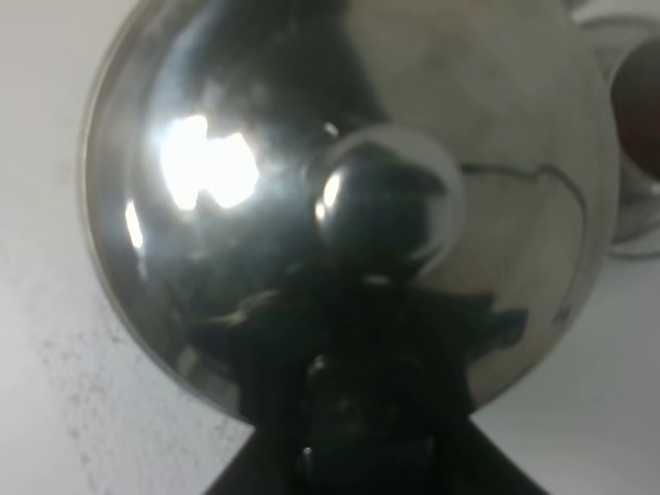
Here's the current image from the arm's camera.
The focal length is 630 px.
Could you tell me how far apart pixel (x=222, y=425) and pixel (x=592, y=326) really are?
The real-world distance between pixel (x=222, y=425) and pixel (x=592, y=326) is approximately 5.7 inches.
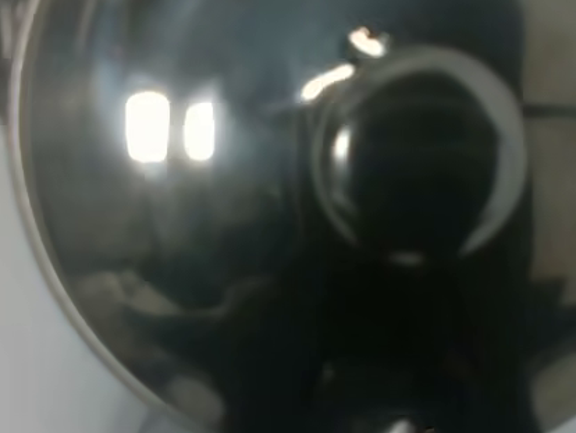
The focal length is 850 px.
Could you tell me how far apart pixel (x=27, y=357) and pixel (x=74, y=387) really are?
The real-world distance between pixel (x=27, y=357) and pixel (x=74, y=387) is approximately 0.7 inches.
